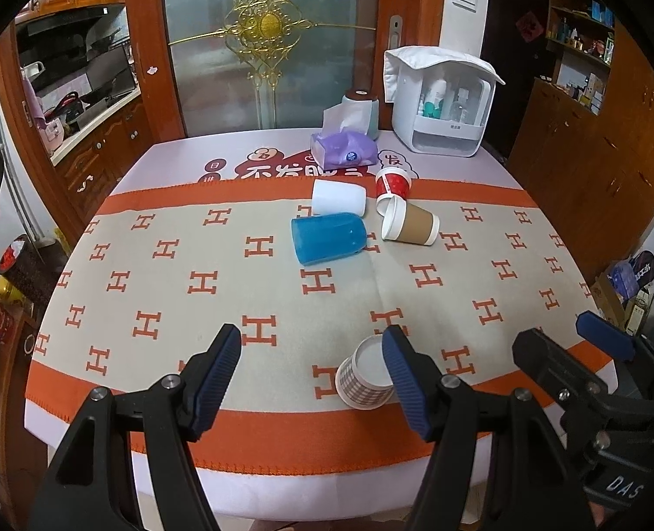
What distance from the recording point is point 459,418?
6.2 centimetres

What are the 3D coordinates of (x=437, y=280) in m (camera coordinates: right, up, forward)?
(0.182, -0.026, 0.414)

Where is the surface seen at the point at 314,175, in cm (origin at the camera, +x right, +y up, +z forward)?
(-2.6, 20.1, 57.8)

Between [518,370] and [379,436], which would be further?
[518,370]

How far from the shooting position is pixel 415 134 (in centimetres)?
64.7

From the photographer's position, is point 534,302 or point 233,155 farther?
point 233,155

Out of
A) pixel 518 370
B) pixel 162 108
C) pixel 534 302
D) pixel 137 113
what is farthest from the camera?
pixel 137 113

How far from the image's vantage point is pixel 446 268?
0.431 metres

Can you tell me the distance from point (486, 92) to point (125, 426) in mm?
872

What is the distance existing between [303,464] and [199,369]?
24.6 centimetres

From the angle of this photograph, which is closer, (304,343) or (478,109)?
(304,343)

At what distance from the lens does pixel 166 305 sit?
35.6 cm

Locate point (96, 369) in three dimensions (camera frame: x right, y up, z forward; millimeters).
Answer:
(-346, -163, 270)

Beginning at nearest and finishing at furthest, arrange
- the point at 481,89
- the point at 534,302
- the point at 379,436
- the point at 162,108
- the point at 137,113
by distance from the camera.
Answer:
1. the point at 379,436
2. the point at 534,302
3. the point at 481,89
4. the point at 162,108
5. the point at 137,113

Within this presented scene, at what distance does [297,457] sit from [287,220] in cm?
38.5

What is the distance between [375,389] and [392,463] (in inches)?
4.72

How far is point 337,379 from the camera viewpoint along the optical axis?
300 millimetres

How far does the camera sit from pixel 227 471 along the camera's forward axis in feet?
0.741

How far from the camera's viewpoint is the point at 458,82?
0.537 m

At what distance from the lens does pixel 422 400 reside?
74mm

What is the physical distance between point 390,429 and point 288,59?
89.1cm

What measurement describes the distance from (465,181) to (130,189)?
0.885 meters

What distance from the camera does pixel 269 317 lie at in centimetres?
36.1
